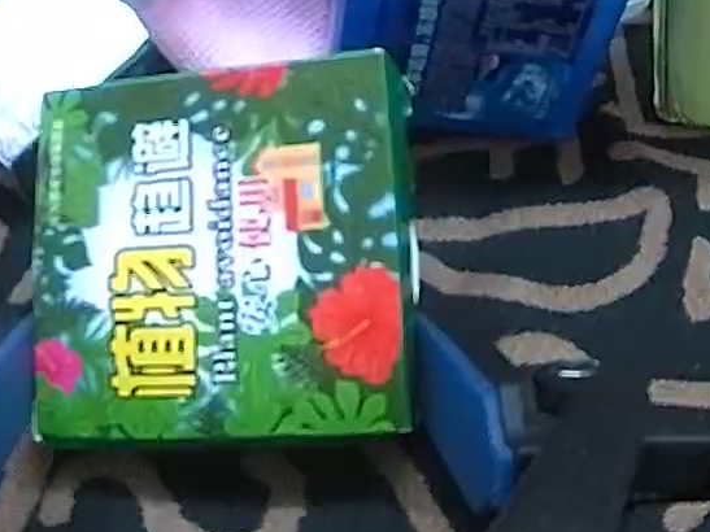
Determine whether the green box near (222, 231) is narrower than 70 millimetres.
Yes

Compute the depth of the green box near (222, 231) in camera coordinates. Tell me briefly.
Close to 128 millimetres.

